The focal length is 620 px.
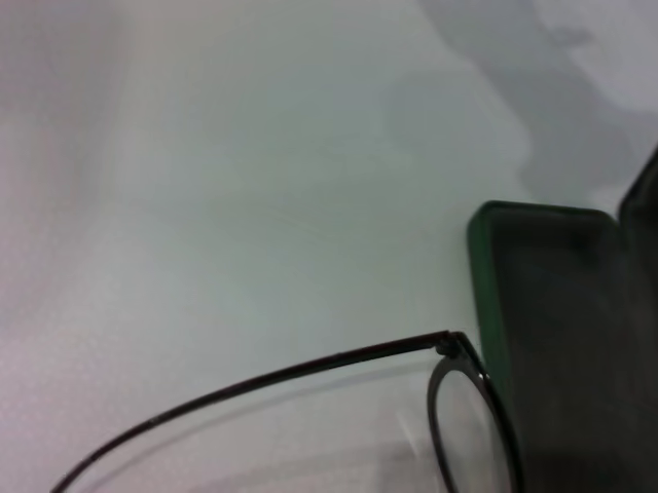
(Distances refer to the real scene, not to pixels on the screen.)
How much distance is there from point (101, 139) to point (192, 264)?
62 millimetres

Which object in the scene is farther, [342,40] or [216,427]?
[342,40]

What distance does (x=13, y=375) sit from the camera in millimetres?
195

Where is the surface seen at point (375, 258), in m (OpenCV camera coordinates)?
(0.015, 0.004, 0.241)

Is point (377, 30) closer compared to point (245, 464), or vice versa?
point (245, 464)

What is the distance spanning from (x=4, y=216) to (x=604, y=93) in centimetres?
26.8

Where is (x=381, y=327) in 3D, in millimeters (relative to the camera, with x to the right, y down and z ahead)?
(17, 29, 231)

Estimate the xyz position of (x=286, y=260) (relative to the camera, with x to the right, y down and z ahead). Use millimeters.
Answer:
(-19, 5, 232)

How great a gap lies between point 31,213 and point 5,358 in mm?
53

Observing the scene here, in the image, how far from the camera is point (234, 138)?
0.832ft

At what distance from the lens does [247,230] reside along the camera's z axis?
237 millimetres

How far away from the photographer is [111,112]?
24.6cm

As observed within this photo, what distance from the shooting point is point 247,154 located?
0.251 m

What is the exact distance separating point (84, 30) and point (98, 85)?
2.9 cm

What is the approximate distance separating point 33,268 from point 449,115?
182mm

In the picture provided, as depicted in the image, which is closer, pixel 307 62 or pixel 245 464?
pixel 245 464

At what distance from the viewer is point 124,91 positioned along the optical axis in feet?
0.823

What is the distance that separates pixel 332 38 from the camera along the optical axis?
289mm

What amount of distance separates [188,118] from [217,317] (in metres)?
0.085

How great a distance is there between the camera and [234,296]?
225 mm

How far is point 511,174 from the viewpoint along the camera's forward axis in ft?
0.893
